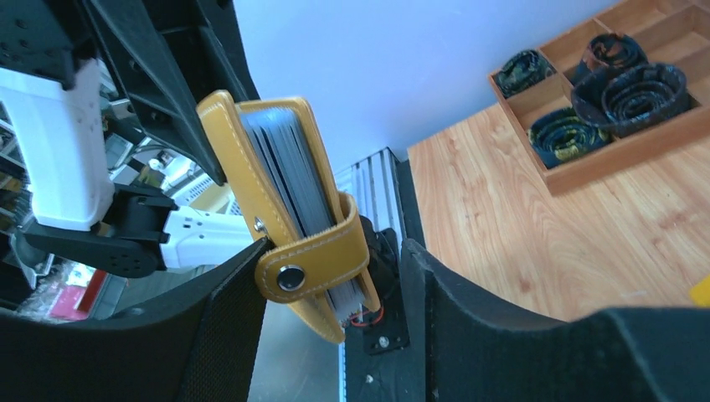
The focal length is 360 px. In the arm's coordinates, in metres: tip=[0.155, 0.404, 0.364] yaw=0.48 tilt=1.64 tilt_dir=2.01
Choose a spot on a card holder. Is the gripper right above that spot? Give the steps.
Card holder: pixel (329, 255)
Where the gripper would land: (337, 246)
Offset right in the picture ≈ 0.007 m (measured parallel to the ground, though from here the point appears left of the landing spot)
Offset up in the picture ≈ -0.017 m
Picture right, in the arm's axes = (cos(yaw), sin(yaw)) = (cos(0.48), sin(0.48)) = (0.887, 0.462)
Picture up, in the arm's axes = (-sin(yaw), cos(yaw)) = (-0.462, 0.887)
Move = offset right × picture right + offset up × picture up = 0.007 × (0.887, 0.462) + (-0.017) × (-0.462, 0.887) = (0.014, -0.012) m
Target = tip + move = (0.155, 0.404) + (0.014, -0.012) = (0.169, 0.392) m
Length of the move = √(0.014² + (-0.012)²) = 0.018 m
Lined up (within 0.02 m)? 0.018 < 0.02, so yes
